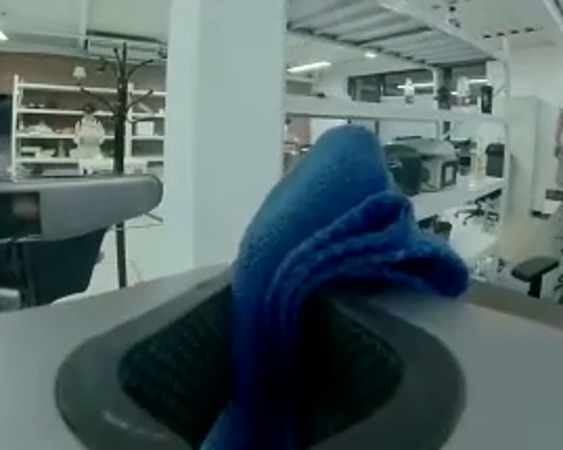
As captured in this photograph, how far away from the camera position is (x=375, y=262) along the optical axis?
9.1 centimetres

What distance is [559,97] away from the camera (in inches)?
138.82

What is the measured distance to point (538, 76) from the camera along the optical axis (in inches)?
144.73

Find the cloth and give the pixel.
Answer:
[323, 229]

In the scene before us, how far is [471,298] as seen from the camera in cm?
60.7

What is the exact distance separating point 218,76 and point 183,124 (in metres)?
0.135

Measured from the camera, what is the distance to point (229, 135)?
629 mm

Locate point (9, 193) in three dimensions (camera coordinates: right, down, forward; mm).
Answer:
(-143, -6, 138)

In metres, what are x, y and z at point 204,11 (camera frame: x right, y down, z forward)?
(-0.156, -0.410, 0.510)

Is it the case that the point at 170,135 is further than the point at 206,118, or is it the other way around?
the point at 170,135

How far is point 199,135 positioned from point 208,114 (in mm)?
46

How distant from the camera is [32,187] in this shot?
0.465 ft

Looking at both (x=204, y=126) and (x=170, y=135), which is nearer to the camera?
(x=204, y=126)

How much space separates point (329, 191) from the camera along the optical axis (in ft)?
0.307

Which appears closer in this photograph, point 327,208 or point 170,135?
point 327,208

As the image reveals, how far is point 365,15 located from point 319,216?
1.383 meters

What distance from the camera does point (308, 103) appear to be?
822 mm

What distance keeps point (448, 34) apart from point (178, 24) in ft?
4.202
